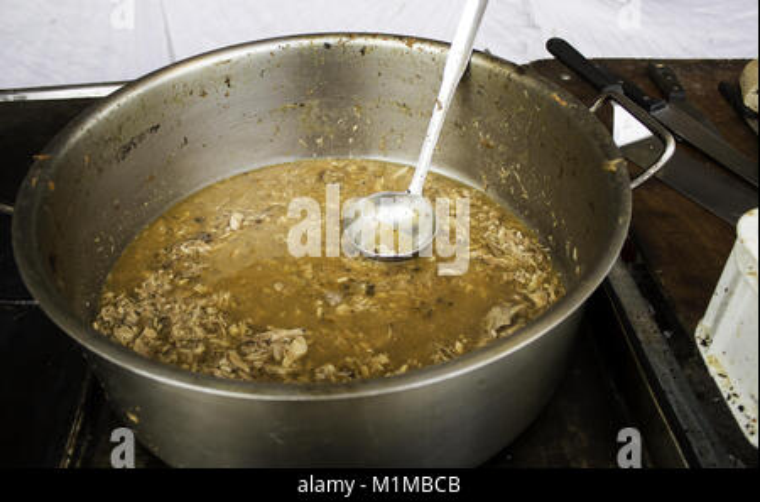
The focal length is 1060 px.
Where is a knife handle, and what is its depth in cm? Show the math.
Location: (600, 75)
Edges: (546, 43), (661, 109)
Apparent size = sqrt((661 - 546)^2 + (109 - 43)^2) = 133 px
Real size ≈ 12.5 cm
Distance from the camera = focal length * real size / apparent size = 1060 * 12.5 / 133 = 99.6 cm
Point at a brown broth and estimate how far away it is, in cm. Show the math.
Location: (314, 301)
Edges: (105, 288), (558, 281)
Apparent size = sqrt((558 - 105)^2 + (288 - 281)^2) = 453 px
Real size ≈ 38.2 cm
Distance from the camera = focal length * real size / apparent size = 1060 * 38.2 / 453 = 89.4 cm
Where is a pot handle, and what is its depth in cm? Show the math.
Location: (649, 125)
Edges: (613, 92), (662, 164)
Apparent size = sqrt((662 - 613)^2 + (164 - 92)^2) = 87 px
Real size ≈ 6.8 cm
Distance from the camera = focal length * real size / apparent size = 1060 * 6.8 / 87 = 82.9 cm
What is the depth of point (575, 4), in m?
1.338
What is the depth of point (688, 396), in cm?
77.0
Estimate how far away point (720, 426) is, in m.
0.755
